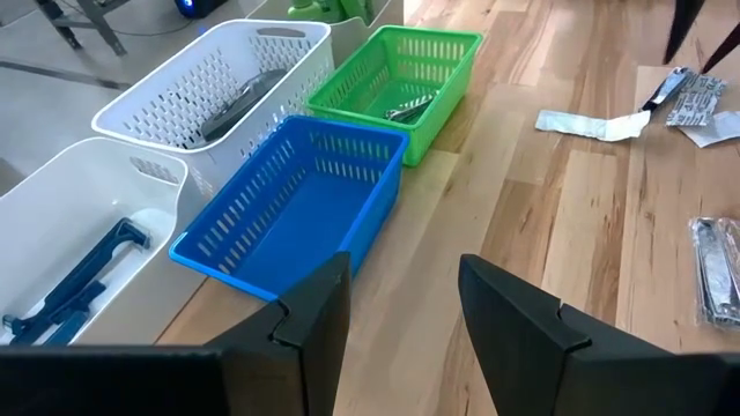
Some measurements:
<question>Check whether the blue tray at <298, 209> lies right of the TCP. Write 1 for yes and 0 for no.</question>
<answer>0</answer>
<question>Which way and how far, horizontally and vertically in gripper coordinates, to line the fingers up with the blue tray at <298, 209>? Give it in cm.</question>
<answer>7.3 centimetres left, 5.2 centimetres down</answer>
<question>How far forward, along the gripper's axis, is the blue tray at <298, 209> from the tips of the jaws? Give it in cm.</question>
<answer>20.3 centimetres</answer>
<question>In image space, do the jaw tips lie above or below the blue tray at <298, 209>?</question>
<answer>below</answer>
